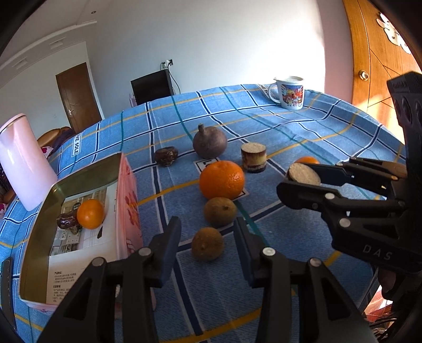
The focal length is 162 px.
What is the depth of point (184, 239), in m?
0.138
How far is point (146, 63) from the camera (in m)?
1.565
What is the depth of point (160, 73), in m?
1.334
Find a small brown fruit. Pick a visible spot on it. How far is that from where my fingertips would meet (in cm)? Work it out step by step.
Where the fingertips would meet: pixel (206, 222), depth ≈ 13.1 cm
Small brown fruit: pixel (207, 244), depth ≈ 11.2 cm
Ahead = object depth - fingertip depth = 11.2 - 13.1 = -1.9 cm
Right of the fingertips ≈ 0.1 cm
Down from the fingertips ≈ 1.2 cm
Distance = √(ahead² + right² + down²) = √((-1.9)² + 0.1² + 1.2²) = 2.2 cm
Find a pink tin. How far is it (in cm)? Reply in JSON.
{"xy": [127, 190], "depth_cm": 16.1}
